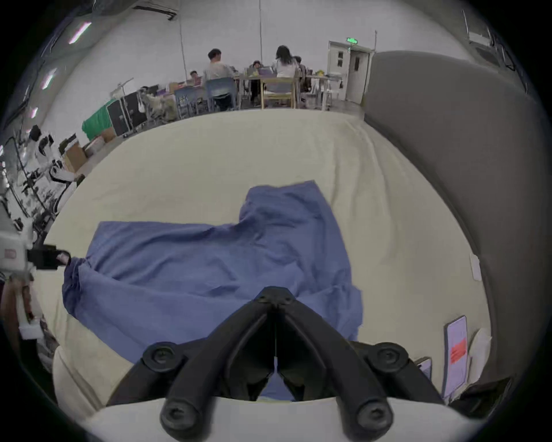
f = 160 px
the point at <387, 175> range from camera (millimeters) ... 410
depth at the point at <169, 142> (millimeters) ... 632
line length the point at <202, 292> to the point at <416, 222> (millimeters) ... 464
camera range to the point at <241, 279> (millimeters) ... 228
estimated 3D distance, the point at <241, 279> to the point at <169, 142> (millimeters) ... 777
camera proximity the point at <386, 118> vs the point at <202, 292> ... point at <202, 292>
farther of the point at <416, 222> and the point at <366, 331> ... point at <416, 222>
